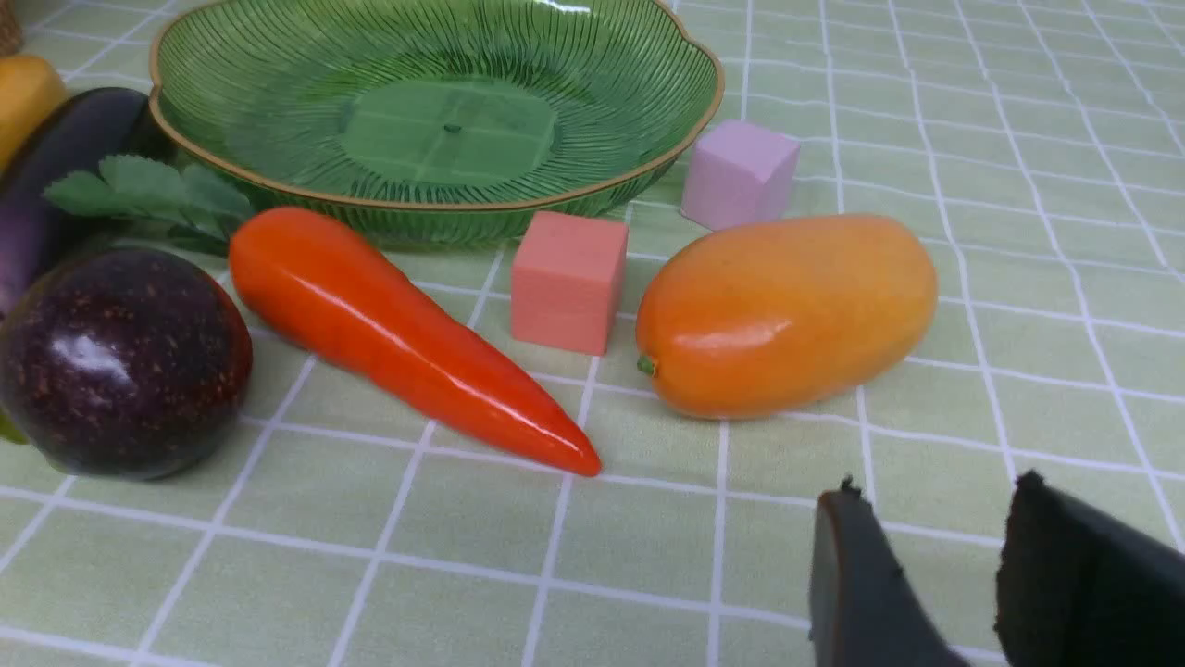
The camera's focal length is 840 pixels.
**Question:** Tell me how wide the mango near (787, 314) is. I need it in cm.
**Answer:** About 6.1 cm across.

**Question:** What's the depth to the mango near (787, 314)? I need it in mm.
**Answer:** Approximately 251 mm.

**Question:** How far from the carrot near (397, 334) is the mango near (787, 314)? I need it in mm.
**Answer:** I'd say 120 mm.

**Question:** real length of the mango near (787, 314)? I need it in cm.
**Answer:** Looks like 10.3 cm.

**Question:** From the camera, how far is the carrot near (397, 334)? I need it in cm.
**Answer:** 26.2 cm.

